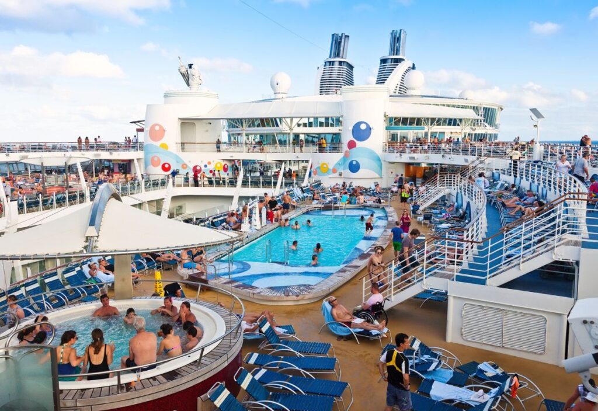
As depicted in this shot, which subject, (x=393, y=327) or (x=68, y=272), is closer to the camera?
(x=393, y=327)

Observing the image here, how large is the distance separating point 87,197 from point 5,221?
360cm

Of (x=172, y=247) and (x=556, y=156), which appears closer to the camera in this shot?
(x=172, y=247)

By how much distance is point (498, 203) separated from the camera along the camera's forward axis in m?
13.9

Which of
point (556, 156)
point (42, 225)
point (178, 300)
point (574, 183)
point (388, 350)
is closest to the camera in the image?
point (388, 350)

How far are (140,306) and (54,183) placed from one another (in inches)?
570

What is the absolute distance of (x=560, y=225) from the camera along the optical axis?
7395mm

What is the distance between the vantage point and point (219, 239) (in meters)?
6.32

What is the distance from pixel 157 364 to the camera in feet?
17.3

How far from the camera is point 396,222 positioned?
52.9 feet

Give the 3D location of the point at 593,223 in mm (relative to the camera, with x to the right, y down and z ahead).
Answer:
(5176, 314, 8555)

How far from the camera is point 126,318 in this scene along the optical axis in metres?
6.41

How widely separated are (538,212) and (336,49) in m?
71.5

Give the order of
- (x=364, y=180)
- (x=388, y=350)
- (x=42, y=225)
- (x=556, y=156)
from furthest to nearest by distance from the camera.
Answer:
1. (x=364, y=180)
2. (x=556, y=156)
3. (x=42, y=225)
4. (x=388, y=350)

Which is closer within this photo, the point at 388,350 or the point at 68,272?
the point at 388,350

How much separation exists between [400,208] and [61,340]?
655 inches

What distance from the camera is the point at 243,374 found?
5.52 m

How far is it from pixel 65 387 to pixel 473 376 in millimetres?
4660

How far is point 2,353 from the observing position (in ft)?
11.8

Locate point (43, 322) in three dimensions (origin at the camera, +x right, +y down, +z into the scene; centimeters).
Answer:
(-246, 113, 468)

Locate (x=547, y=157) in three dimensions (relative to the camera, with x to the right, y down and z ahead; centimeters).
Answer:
(884, -169, 1728)

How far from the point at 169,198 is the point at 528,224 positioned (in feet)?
58.3

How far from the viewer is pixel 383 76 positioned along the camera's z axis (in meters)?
69.8
